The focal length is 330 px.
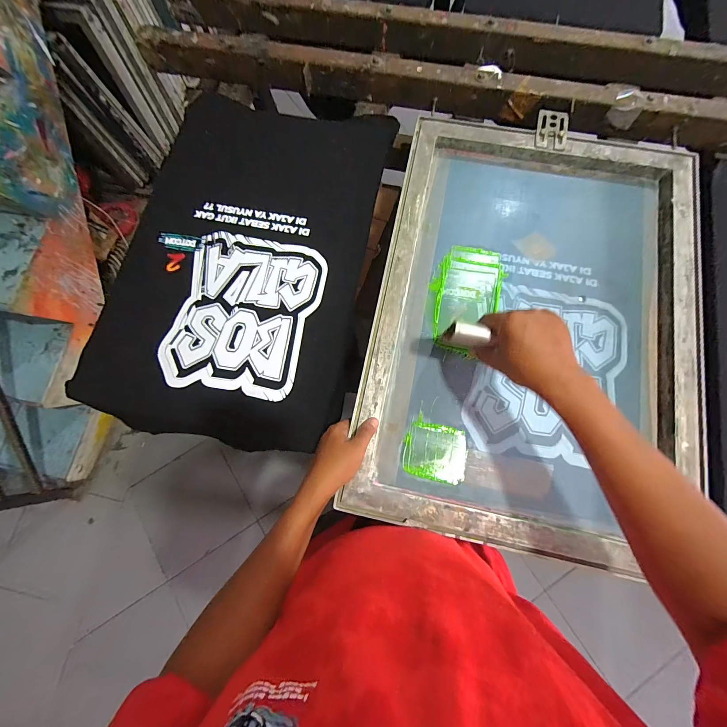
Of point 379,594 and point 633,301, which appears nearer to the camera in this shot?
point 379,594

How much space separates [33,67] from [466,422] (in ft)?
4.77

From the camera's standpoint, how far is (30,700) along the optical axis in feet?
4.04

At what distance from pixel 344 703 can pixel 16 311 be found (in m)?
1.34

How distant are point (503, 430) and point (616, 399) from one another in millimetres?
177

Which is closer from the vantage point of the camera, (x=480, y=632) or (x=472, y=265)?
(x=480, y=632)

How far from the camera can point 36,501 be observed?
1095mm

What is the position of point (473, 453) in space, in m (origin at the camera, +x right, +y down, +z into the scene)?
(0.160, 0.130, 0.473)

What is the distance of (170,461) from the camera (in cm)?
136.5

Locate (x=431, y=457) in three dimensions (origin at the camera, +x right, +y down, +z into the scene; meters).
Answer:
(0.098, 0.137, 0.473)

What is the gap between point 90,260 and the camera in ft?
3.84

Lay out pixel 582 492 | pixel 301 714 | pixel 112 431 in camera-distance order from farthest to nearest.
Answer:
1. pixel 112 431
2. pixel 582 492
3. pixel 301 714

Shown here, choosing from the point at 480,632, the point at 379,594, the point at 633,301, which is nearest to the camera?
the point at 480,632

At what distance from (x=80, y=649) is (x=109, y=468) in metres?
0.64

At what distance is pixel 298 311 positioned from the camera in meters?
0.53

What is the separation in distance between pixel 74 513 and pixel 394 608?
167.1 centimetres

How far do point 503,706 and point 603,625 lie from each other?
134.2 centimetres

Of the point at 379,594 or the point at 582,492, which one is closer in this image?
the point at 379,594

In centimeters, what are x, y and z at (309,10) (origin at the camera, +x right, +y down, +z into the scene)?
(-10.5, -68.9, 63.7)

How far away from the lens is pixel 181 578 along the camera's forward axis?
4.236 feet

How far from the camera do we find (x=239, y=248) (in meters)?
0.56

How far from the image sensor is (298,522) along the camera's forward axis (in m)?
0.39

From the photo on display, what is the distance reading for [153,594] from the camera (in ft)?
4.10
